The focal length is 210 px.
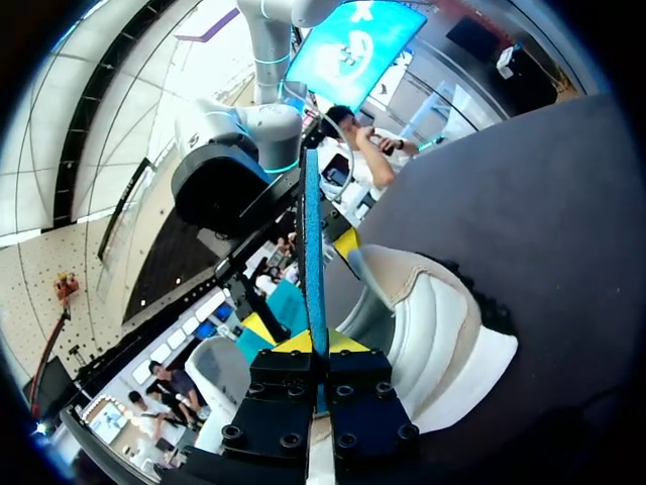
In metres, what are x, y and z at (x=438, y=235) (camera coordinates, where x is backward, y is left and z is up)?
(-0.275, -0.169, 0.016)

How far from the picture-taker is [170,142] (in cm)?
401.5

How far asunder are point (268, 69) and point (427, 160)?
1.732 feet

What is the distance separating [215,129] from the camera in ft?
0.650

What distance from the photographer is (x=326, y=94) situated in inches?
51.10

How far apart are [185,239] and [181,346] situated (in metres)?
3.294

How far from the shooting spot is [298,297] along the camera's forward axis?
67.3 centimetres

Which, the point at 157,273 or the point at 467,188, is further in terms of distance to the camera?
the point at 157,273

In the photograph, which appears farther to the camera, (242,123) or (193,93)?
(193,93)

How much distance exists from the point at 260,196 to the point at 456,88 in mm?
2299

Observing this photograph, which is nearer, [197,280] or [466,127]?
[466,127]

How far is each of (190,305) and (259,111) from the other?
7.201 m

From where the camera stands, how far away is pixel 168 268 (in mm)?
5577

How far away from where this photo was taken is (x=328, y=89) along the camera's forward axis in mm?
1267

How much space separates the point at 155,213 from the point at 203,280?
121.69 inches

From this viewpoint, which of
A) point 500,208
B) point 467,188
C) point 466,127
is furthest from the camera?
point 466,127

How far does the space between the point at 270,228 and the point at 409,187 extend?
52.1 cm

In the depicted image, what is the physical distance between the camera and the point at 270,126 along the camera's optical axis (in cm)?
27.7

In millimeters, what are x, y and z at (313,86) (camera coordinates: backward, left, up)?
(-1276, 59, 1210)

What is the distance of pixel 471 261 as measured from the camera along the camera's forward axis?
0.591ft

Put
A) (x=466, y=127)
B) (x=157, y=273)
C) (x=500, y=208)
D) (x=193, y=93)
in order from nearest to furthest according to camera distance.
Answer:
(x=500, y=208)
(x=466, y=127)
(x=193, y=93)
(x=157, y=273)

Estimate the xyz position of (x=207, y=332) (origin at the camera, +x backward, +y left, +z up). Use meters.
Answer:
(-5.228, 3.309, -2.486)

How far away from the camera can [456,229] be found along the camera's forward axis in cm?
23.8
